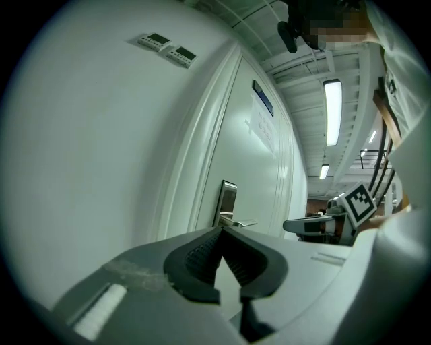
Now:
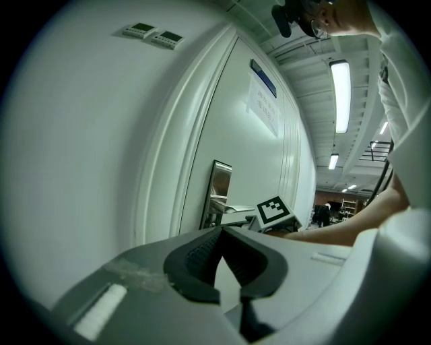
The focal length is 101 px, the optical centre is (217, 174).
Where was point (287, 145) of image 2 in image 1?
[281, 160]
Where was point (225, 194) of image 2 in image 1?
[232, 210]
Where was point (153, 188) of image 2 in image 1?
[173, 208]
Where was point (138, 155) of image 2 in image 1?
[158, 177]
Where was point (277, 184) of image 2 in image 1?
[273, 198]
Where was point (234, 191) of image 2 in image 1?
[239, 208]
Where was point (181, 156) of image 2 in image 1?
[197, 177]
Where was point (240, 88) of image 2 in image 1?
[244, 110]
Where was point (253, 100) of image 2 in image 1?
[254, 122]
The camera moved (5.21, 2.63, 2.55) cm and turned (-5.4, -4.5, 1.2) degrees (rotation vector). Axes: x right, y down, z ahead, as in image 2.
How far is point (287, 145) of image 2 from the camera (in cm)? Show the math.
Match in image 1: (281, 160)
Lens distortion: too large to triangulate
Estimated depth ~ 61.6 cm
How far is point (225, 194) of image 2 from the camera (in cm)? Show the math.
Match in image 1: (232, 210)
Lens distortion: small
Without the rotation = (232, 210) rotated by (5.4, 4.5, -1.2) degrees = (240, 200)
Parallax in x = 240 - 225 = 15 px
Pixels from centre = 240 - 217 = 23 px
Depth = (focal length * move right - pixels from centre * move ahead) / parallax = (101 * 5.21 - 23 * 2.55) / 15 = (526.21 - 58.65) / 15 = 467.56 / 15 = 31.2 cm
